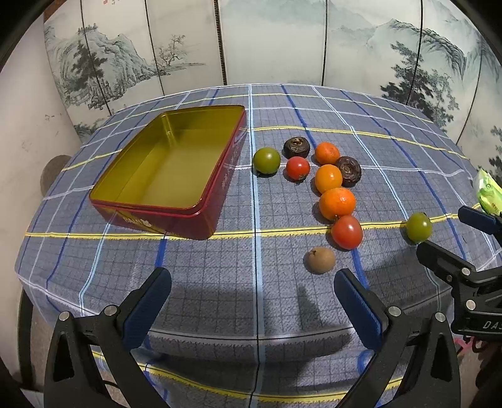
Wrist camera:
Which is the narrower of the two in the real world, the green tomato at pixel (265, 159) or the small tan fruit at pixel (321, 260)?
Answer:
small tan fruit
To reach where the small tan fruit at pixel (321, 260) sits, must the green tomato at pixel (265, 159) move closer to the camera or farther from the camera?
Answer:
closer
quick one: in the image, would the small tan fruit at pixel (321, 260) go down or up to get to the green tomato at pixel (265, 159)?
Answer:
up
